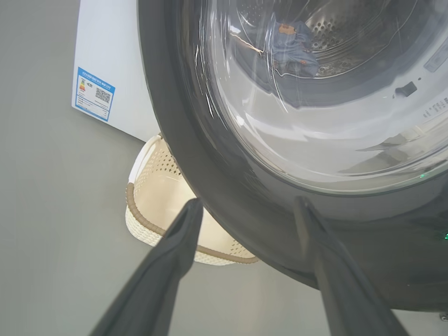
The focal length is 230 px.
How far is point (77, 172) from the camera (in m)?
0.42
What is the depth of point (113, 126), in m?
0.50
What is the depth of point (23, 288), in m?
0.30
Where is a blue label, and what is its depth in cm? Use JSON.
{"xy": [93, 93], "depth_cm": 43.3}
